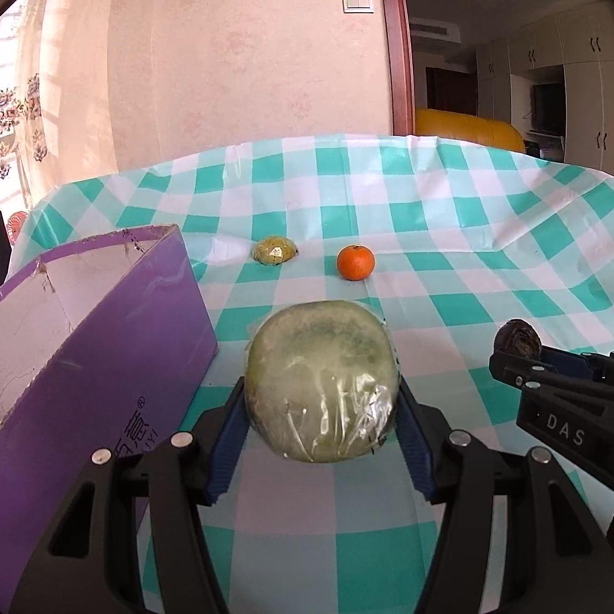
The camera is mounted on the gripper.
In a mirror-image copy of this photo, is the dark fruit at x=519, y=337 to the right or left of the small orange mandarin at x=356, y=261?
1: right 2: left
2

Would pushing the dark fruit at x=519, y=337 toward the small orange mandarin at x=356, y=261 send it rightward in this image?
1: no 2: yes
1

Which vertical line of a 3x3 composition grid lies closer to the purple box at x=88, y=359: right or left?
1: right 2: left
2

